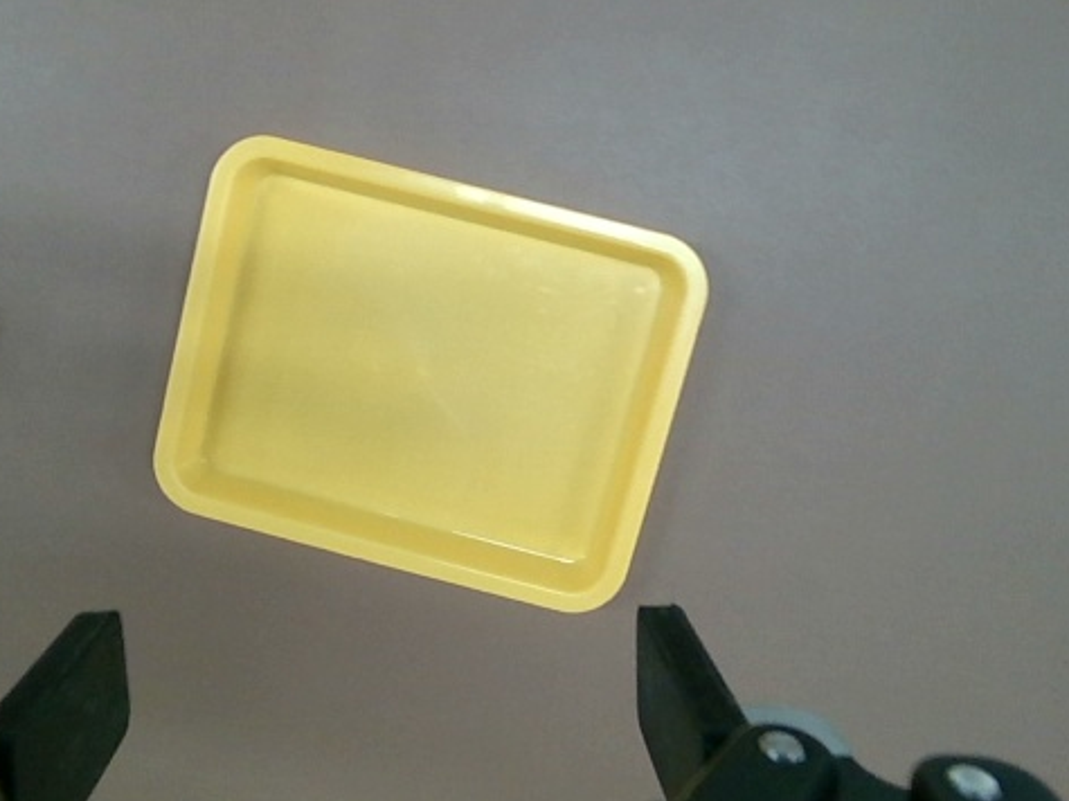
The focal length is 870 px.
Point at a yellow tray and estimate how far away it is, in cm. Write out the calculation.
Pixel: (426, 376)
Opposite edges: (182, 311), (665, 436)
Size in pixels = sqrt((665 - 182)^2 + (436 - 311)^2) = 499 px
Real size: about 33.4 cm
Depth = focal length * real size / size in pixels = 870 * 33.4 / 499 = 58.2 cm
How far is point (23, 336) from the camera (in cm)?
62.5
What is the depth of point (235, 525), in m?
0.628
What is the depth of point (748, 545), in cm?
60.0
